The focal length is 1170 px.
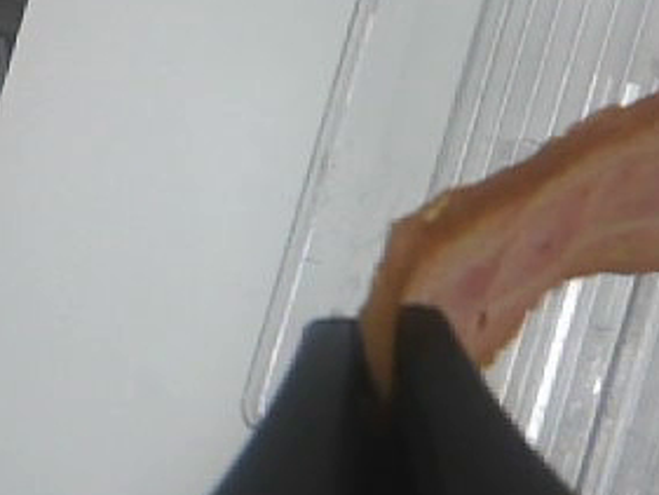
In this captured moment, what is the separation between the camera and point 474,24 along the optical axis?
0.40 meters

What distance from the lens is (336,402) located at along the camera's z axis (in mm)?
100

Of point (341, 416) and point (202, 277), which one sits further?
point (202, 277)

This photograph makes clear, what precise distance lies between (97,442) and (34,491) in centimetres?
6.0

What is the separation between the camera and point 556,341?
14.02 inches

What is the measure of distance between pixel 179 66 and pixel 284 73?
79mm

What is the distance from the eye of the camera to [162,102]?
0.54 meters

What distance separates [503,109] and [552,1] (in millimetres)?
39

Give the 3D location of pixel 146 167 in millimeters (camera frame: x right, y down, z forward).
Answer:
(-84, -37, 542)

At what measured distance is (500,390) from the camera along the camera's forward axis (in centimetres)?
37.4

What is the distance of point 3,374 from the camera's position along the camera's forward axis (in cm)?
62.1

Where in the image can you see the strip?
(613, 202)

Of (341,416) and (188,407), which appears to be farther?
(188,407)

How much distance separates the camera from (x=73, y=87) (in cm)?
60.2

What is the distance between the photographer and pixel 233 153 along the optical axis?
493 millimetres

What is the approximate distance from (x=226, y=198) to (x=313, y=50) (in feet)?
0.25

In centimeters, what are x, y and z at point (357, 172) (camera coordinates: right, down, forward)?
(1.0, -2.6, 40.5)

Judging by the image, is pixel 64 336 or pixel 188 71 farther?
pixel 64 336
